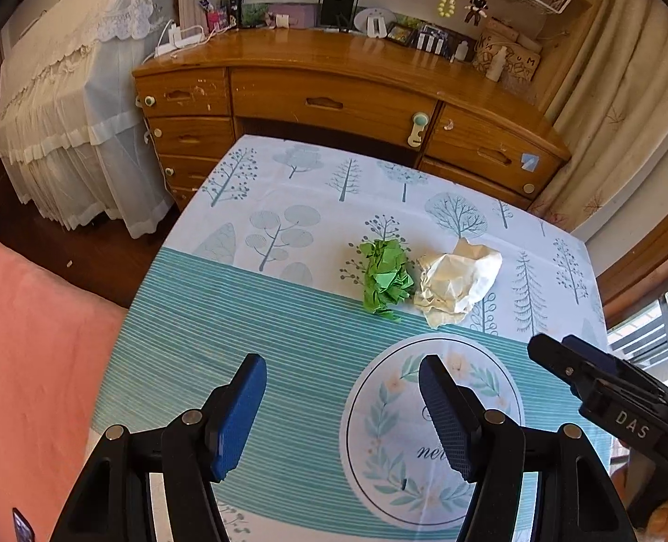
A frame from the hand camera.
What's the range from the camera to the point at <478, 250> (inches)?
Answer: Close to 10.4 inches.
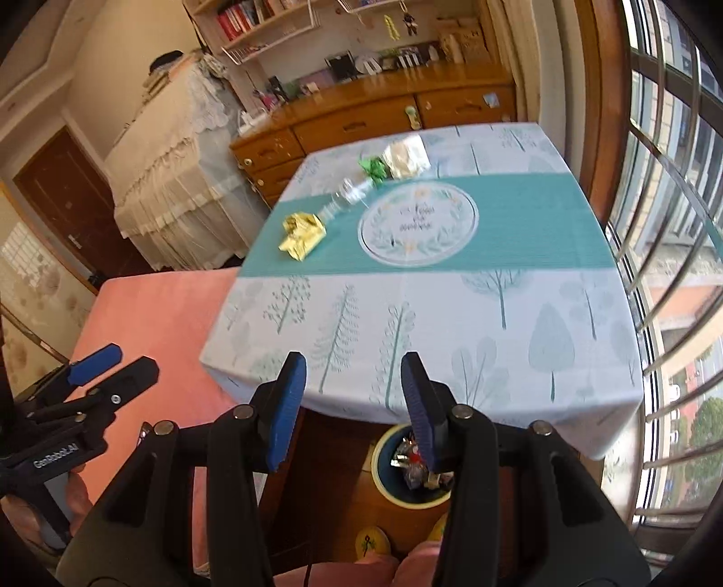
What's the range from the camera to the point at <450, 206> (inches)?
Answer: Close to 17.7 inches.
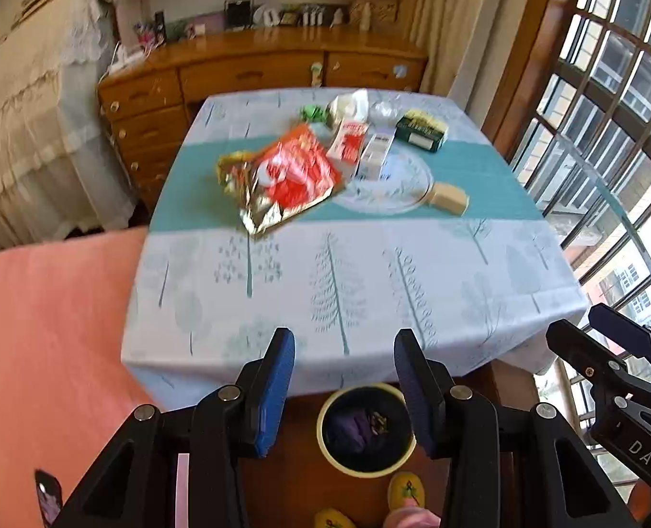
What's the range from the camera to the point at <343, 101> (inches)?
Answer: Close to 19.9 inches.
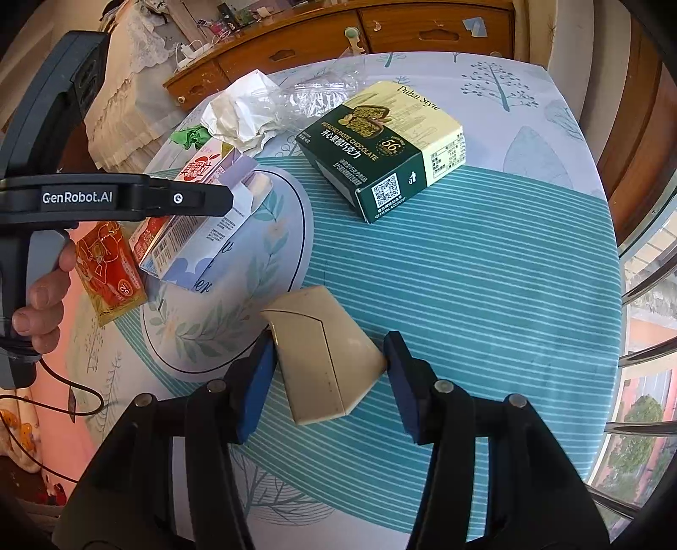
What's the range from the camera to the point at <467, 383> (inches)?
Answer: Close to 4.2 inches.
